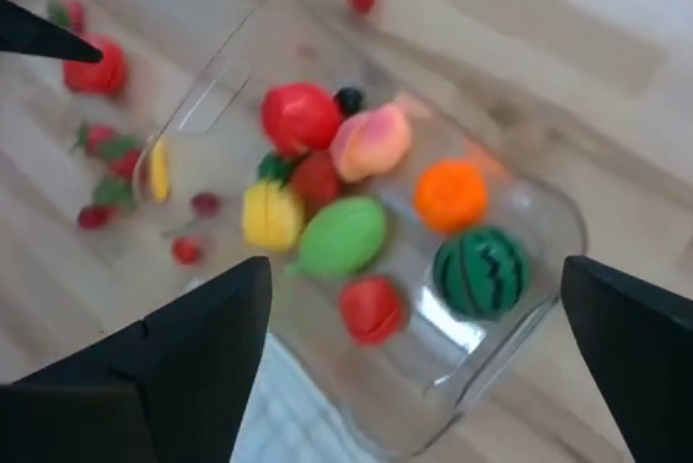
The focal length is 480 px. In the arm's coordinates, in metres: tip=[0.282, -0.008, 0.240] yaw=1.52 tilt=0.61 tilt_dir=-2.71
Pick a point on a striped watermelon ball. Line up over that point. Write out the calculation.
Striped watermelon ball: at (483, 271)
Where the gripper would land: (500, 278)
Gap right in the picture ≈ -0.010 m
Gap up in the picture ≈ 0.004 m
Picture right, in the arm's axes = (cos(yaw), sin(yaw)) = (cos(1.52), sin(1.52)) = (0.051, 0.999)
Picture up, in the arm's axes = (-sin(yaw), cos(yaw)) = (-0.999, 0.051)
Move = gap right × picture right + gap up × picture up = -0.010 × (0.051, 0.999) + 0.004 × (-0.999, 0.051) = (-0.005, -0.010) m
Goal = tip + move = (0.282, -0.008) + (-0.005, -0.010) = (0.277, -0.018) m
Length of the move = √((-0.005)² + (-0.010)²) = 0.011 m
Lined up before the move (within 0.02 m)? 0.011 < 0.02, so yes
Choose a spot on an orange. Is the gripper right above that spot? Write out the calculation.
Orange: at (449, 194)
Where the gripper would land: (500, 278)
Gap right in the picture ≈ -0.034 m
Gap up in the picture ≈ 0.056 m
Picture right, in the arm's axes = (cos(yaw), sin(yaw)) = (cos(1.52), sin(1.52)) = (0.051, 0.999)
Picture up, in the arm's axes = (-sin(yaw), cos(yaw)) = (-0.999, 0.051)
Move = gap right × picture right + gap up × picture up = -0.034 × (0.051, 0.999) + 0.056 × (-0.999, 0.051) = (-0.058, -0.031) m
Goal = tip + move = (0.282, -0.008) + (-0.058, -0.031) = (0.224, -0.039) m
Length of the move = √((-0.058)² + (-0.031)²) = 0.066 m
Lined up (within 0.02 m)? 0.066 ≥ 0.02, so no
